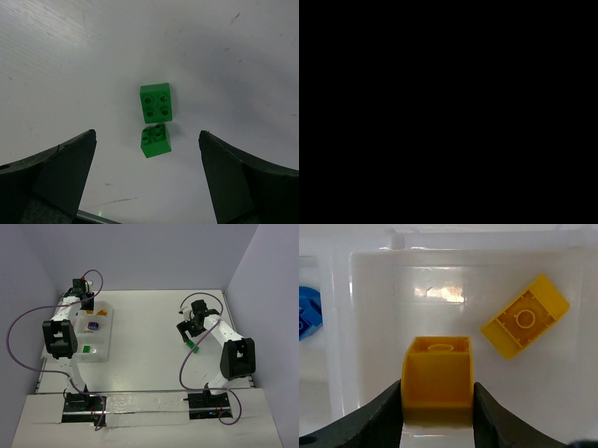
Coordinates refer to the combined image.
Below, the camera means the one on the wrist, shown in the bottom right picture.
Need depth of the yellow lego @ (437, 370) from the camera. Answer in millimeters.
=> 137
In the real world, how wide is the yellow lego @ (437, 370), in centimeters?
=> 3.3
